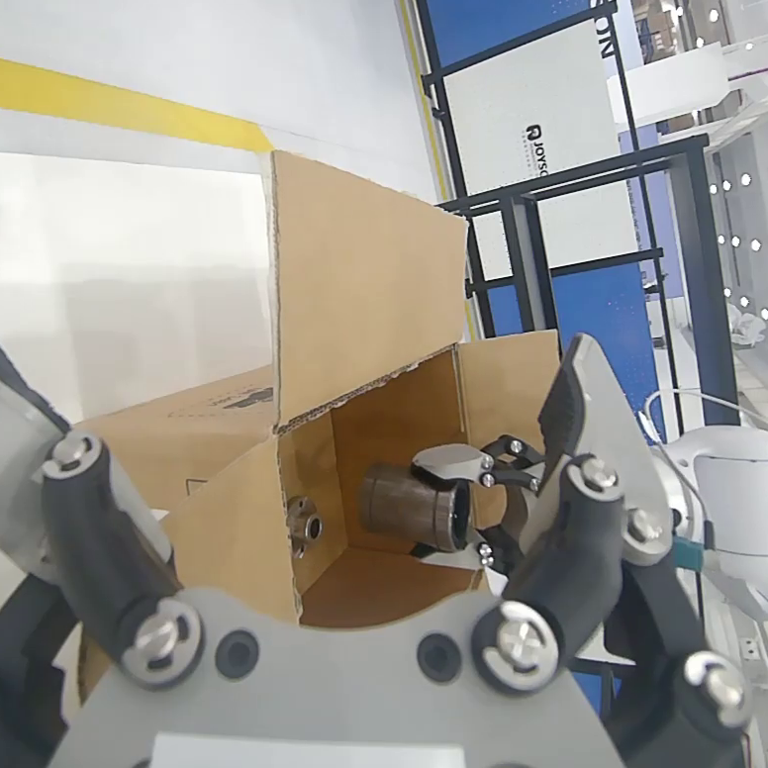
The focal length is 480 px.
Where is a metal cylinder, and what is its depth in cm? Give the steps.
Pixel: (396, 503)
Edges: (359, 494), (468, 520)
Apparent size = sqrt((468 - 359)^2 + (520 - 494)^2) = 112 px
Actual size: about 8.0 cm
Depth = focal length * actual size / apparent size = 480 * 8.0 / 112 = 34.3 cm
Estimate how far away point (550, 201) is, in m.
2.84
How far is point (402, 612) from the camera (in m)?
0.42
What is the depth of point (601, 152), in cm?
260.7
